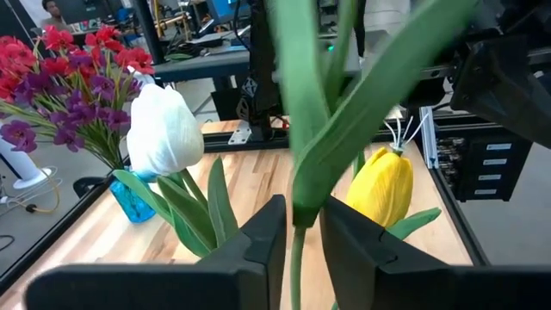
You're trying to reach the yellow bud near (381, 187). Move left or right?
right
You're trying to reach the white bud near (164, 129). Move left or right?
left
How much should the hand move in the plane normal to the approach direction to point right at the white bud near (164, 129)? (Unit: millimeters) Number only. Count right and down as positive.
(-68, -21)
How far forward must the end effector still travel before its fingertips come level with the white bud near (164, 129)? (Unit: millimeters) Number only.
41
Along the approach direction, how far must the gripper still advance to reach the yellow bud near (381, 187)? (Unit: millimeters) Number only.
33
